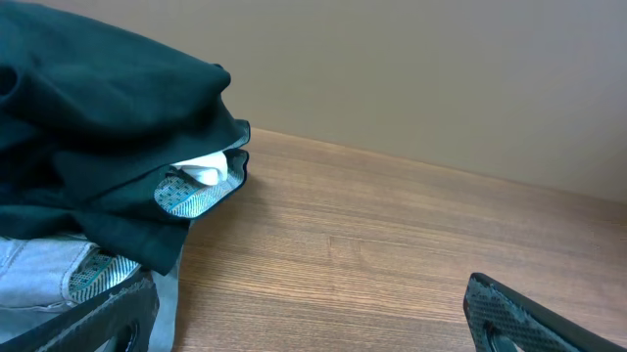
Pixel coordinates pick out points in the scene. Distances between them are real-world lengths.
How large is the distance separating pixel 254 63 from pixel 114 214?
1.319ft

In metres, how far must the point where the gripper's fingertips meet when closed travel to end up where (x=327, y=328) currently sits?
0.21

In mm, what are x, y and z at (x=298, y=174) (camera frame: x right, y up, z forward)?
(-25, 3, 491)

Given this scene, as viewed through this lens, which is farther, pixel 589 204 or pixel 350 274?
pixel 589 204

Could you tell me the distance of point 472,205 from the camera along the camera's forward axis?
54.5cm

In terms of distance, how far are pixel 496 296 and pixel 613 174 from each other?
2.862 feet

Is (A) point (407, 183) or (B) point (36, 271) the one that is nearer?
(B) point (36, 271)

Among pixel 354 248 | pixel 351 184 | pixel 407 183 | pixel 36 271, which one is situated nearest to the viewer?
pixel 36 271

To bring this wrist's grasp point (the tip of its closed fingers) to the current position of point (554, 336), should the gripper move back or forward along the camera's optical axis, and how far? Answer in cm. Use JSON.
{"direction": "back", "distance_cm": 3.4}

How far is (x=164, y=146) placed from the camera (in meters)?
0.24

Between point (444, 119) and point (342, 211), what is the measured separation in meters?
0.32

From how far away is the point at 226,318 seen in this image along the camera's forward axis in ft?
0.86

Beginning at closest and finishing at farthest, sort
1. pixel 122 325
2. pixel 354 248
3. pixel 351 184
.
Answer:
1. pixel 122 325
2. pixel 354 248
3. pixel 351 184

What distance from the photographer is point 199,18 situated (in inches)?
19.83

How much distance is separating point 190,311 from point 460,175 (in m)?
0.57

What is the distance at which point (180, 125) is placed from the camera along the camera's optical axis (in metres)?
0.26

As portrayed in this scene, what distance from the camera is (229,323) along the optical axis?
260mm

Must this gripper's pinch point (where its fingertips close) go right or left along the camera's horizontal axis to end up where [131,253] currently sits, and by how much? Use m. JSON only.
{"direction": "left", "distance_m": 0.122}

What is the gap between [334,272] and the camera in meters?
0.34

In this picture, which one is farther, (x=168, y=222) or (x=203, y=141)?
(x=203, y=141)

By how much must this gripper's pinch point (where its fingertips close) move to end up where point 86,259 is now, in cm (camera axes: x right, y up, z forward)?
(-14.1, -1.8, 10.0)

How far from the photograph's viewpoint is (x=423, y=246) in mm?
411

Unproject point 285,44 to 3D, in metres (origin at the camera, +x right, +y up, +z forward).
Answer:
(-0.048, 0.221, 0.530)

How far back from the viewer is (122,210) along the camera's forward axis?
0.21m

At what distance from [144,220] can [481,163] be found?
25.74 inches

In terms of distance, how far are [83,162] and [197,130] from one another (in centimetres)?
9.1

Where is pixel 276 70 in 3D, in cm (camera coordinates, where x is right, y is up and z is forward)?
(-6.5, 18.5, 55.3)
